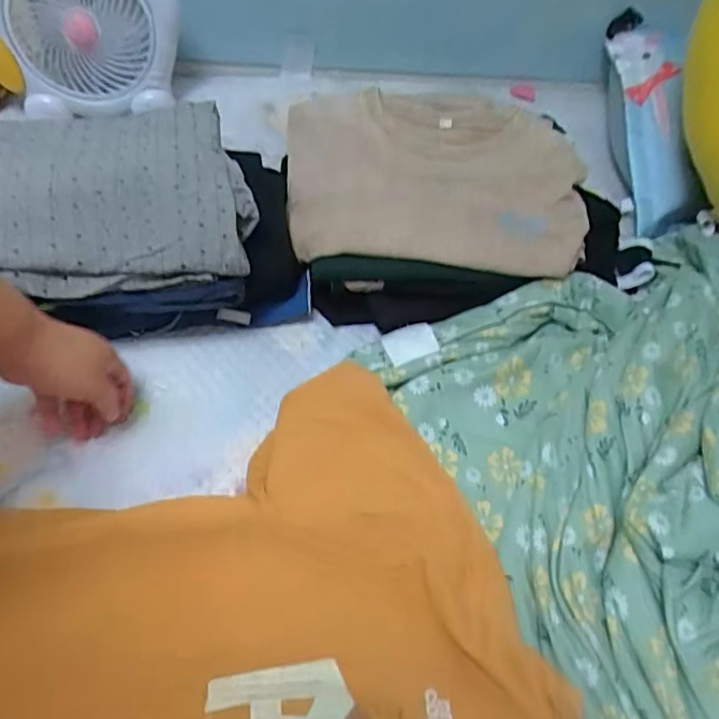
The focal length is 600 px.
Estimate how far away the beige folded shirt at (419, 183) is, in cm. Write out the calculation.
Opposite edges: (287, 185), (585, 206)
Physical span ≈ 36.1 cm
Span in the image = sqrt((585 - 287)^2 + (206 - 185)^2) = 299 px
Depth = focal length * physical span / span in the image = 600 * 36.1 / 299 = 72.4 cm
